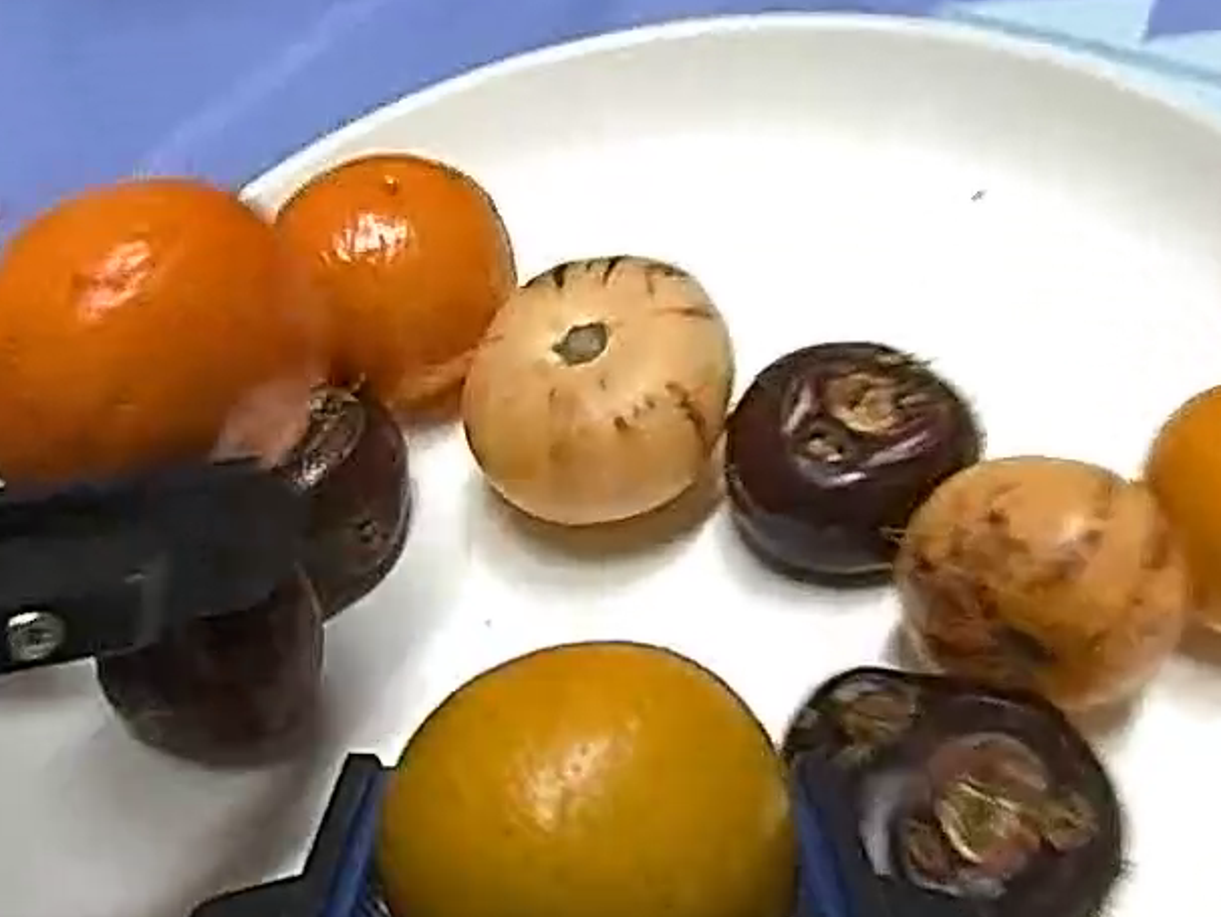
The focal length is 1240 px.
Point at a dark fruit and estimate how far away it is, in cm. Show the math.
Position in the image: (841, 438)
Edge pixels: (758, 553), (913, 359)
Apparent size = sqrt((913 - 758)^2 + (553 - 359)^2) = 248 px
Actual size: about 4.0 cm
Distance = focal length * actual size / apparent size = 1240 * 4.0 / 248 = 20.0 cm
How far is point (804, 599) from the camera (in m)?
0.196
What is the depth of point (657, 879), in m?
0.097
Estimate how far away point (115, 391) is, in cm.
13.1
